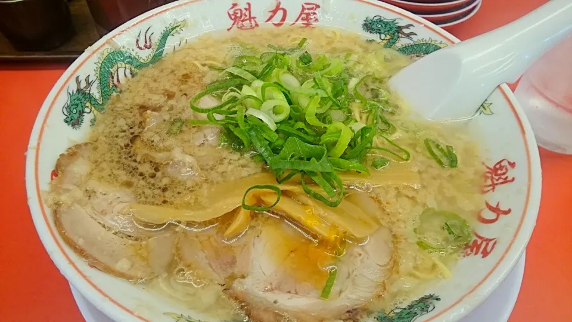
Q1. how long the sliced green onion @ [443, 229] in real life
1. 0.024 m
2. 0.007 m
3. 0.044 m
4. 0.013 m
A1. 1. 0.024 m

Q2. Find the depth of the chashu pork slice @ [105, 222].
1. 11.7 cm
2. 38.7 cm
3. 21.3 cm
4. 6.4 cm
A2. 3. 21.3 cm

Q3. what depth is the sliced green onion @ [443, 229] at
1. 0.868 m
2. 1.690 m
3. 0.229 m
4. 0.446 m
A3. 3. 0.229 m

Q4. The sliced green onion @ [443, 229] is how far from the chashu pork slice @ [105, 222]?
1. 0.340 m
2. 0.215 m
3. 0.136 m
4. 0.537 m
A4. 3. 0.136 m

